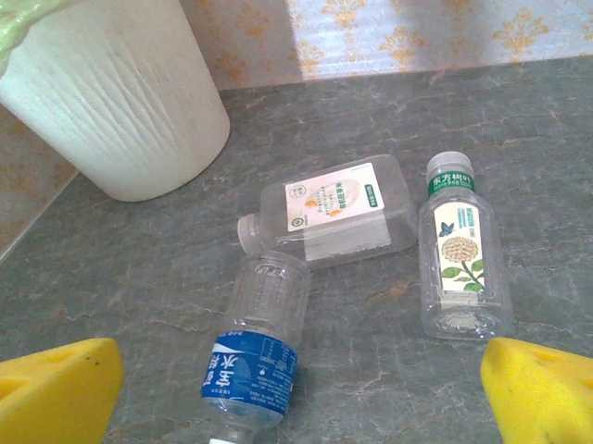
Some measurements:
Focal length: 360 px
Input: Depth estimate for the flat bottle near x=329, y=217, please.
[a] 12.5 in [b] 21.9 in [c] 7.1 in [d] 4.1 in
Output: a
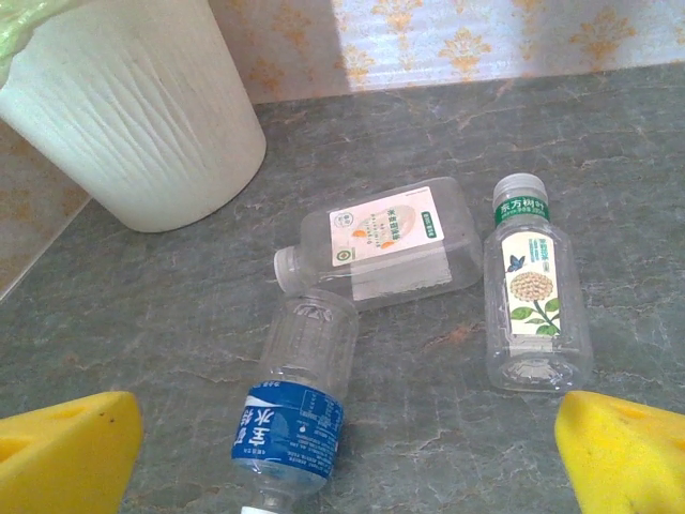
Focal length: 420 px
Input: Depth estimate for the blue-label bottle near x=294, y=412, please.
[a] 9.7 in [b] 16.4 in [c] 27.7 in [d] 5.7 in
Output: a
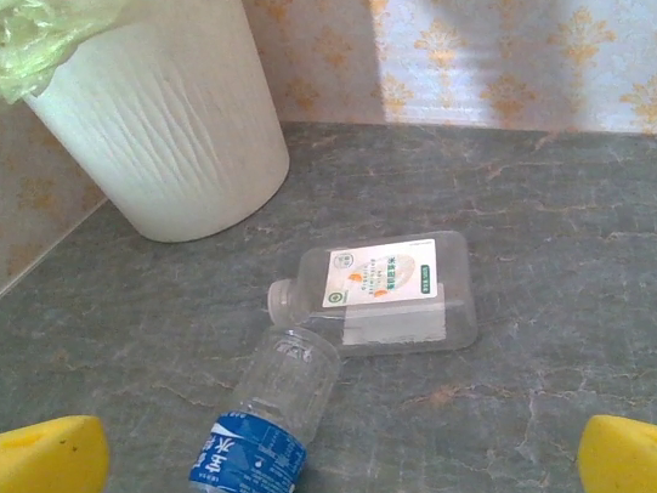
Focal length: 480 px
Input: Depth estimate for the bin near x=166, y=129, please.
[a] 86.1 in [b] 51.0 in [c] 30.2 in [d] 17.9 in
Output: d
